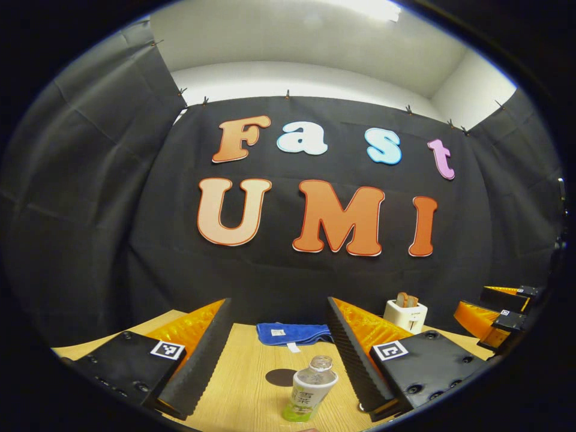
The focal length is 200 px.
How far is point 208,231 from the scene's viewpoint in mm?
718

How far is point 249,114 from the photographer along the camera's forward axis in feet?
3.118

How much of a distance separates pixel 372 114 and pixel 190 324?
4.179 ft

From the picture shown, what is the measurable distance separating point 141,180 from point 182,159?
0.248 m

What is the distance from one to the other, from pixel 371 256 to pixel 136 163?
1.160m

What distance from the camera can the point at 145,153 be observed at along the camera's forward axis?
74.1 centimetres

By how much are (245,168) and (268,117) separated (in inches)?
16.11

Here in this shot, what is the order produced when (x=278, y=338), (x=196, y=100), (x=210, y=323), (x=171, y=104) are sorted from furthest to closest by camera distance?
1. (x=196, y=100)
2. (x=171, y=104)
3. (x=278, y=338)
4. (x=210, y=323)

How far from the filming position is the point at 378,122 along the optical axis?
35.15 inches

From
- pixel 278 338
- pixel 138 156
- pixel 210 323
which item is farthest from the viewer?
pixel 138 156

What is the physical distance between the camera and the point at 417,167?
0.778 metres

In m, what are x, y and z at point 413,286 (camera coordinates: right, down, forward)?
(0.548, 0.340, 0.646)

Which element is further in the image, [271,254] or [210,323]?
[271,254]

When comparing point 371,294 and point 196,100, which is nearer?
point 371,294

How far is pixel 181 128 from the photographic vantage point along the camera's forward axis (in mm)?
929

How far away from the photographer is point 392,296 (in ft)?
2.150

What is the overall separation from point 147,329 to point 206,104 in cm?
146.6

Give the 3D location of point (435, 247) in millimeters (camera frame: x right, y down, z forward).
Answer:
(663, 154, 659)

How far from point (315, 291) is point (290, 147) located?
2.337 ft

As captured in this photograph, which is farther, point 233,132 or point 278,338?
point 233,132

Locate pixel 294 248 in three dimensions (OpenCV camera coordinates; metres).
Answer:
(0.026, 0.136, 0.692)

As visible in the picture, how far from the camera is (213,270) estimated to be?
0.684 metres

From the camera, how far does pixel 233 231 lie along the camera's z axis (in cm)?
71.7
